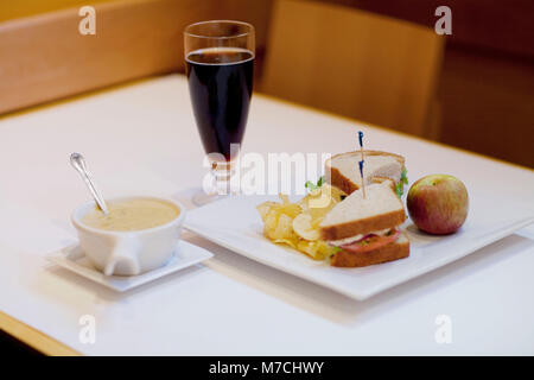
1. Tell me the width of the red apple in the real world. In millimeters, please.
around 61 millimeters
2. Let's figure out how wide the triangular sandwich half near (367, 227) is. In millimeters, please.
around 90 millimeters
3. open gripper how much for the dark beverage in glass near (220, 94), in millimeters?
around 67 millimeters
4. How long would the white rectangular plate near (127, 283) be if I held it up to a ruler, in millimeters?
around 157 millimeters
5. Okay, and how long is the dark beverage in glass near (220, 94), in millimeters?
around 200 millimeters
